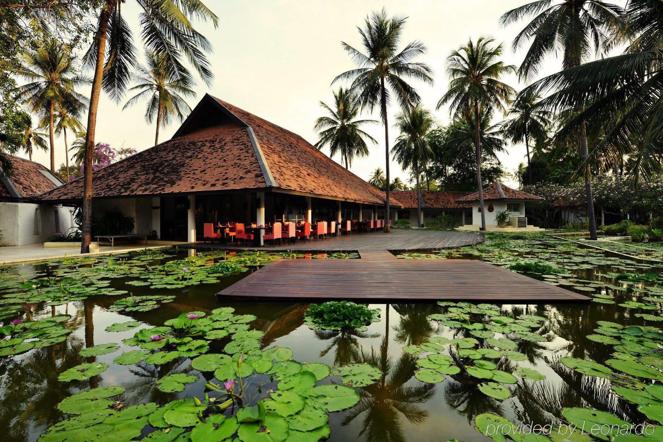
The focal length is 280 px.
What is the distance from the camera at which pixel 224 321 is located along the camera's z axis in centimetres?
323

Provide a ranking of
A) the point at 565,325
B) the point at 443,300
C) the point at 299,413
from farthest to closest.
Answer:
the point at 443,300 → the point at 565,325 → the point at 299,413

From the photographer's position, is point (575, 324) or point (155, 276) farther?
point (155, 276)

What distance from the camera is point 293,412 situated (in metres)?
1.61

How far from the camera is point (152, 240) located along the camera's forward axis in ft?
42.5

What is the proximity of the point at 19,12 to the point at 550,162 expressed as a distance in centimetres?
3992

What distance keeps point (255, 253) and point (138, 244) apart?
6.84 metres

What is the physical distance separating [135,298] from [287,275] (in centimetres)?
234

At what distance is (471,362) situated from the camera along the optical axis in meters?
2.32

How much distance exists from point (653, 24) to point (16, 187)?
2505cm

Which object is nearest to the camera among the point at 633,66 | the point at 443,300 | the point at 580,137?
the point at 443,300

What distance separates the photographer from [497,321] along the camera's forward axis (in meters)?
3.23

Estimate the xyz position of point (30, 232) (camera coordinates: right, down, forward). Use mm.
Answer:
(-14308, 560, 13508)

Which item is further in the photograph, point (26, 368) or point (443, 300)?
point (443, 300)

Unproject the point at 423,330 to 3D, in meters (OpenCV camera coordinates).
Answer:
(1.00, 1.18, 3.07)

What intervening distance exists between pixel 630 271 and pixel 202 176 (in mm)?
13141

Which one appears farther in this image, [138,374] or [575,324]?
[575,324]

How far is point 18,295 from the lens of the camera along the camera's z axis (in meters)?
4.37

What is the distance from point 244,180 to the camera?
10281 millimetres

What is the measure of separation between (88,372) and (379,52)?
61.8 feet

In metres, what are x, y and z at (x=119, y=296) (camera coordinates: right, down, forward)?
(-3.26, 1.16, 4.36)

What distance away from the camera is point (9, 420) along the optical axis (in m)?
1.68

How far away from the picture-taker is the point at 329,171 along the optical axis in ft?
58.5
